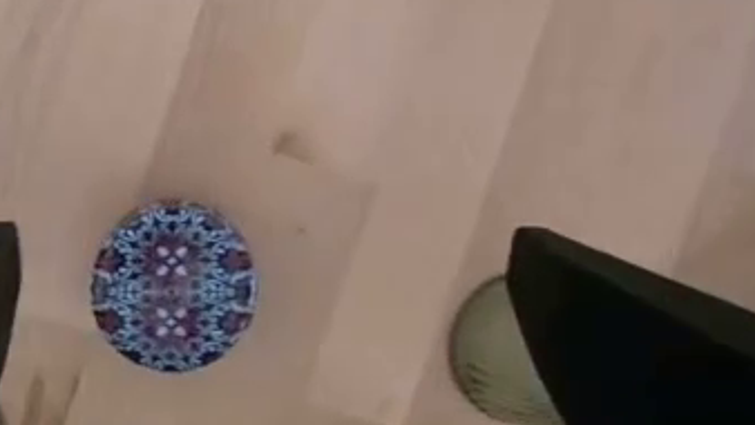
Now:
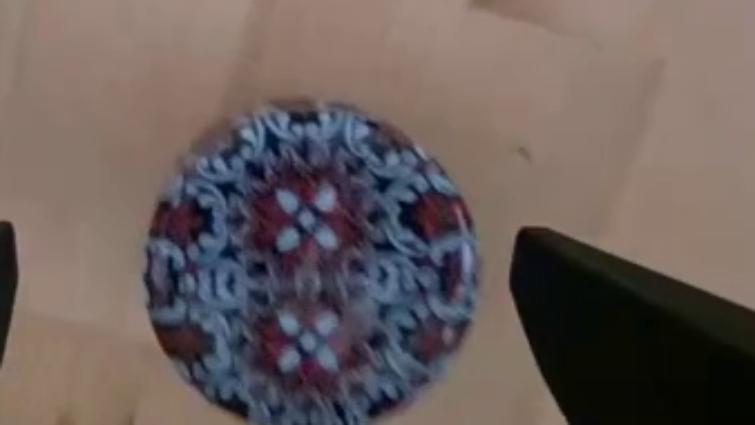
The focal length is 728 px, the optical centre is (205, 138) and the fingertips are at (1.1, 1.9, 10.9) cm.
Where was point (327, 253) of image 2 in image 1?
[181, 278]
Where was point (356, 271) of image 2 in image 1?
[195, 287]
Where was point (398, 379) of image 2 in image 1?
[215, 342]
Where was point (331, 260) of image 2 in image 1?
[183, 281]
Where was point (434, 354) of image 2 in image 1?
[234, 330]
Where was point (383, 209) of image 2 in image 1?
[208, 257]
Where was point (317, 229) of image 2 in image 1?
[176, 266]
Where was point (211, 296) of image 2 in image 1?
[123, 298]
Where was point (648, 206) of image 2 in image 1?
[369, 262]
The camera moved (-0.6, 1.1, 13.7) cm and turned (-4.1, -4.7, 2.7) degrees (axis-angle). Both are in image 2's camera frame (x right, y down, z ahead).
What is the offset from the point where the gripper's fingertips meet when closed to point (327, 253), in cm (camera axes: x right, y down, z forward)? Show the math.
Match in image 1: (181, 278)
Lens distortion: small
With the camera's turn undone = (181, 278) rotated by (4.1, 4.7, -2.7) degrees = (246, 224)
Shift in x = 246 - 327 = -81 px
Pixels from centre = 246 - 205 = 41 px
Depth = (focal length × move right - pixels from centre × move ahead) / shift = (728 × (-0.6) - 41 × 13.7) / (-81) = (-436.8 - 561.7) / (-81) = -998.5 / (-81) = 12.3 cm
Right of the camera = (x - centre x) × depth / focal length = (327 - 205) × 12.3 / 728 = 2.1 cm
Down from the camera = (y - centre y) × depth / focal length = (253 - 138) × 12.3 / 728 = 1.9 cm
From the fingertips = (right, down, depth) - fingertips = (2.1, 1.9, 12.3) - (1.1, 1.9, 10.9) = (1.0, 0.0, 1.4) cm
Between the fingers? maybe
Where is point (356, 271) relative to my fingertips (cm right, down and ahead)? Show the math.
Match in image 1: (195, 287)
Lens distortion: small
With the camera's turn undone = (195, 287) rotated by (4.1, 4.7, -2.7) degrees = (260, 233)
Shift in x = 260 - 356 = -96 px
Pixels from centre = 260 - 205 = 55 px
Depth = (focal length × move right - pixels from centre × move ahead) / shift = (728 × (-0.6) - 55 × 13.7) / (-96) = (-436.8 - 753.5) / (-96) = -1190.3 / (-96) = 12.4 cm
Right of the camera = (x - centre x) × depth / focal length = (356 - 205) × 12.4 / 728 = 2.6 cm
Down from the camera = (y - centre y) × depth / focal length = (271 - 138) × 12.4 / 728 = 2.3 cm
From the fingertips = (right, down, depth) - fingertips = (2.6, 2.3, 12.4) - (1.1, 1.9, 10.9) = (1.5, 0.4, 1.5) cm
Between the fingers? maybe
